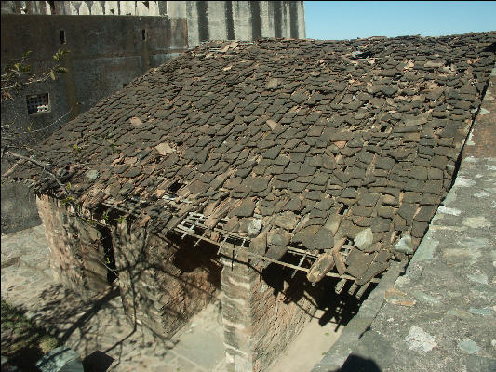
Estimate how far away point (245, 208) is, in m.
6.547
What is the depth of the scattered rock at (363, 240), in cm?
548.6
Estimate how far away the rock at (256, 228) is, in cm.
614.1
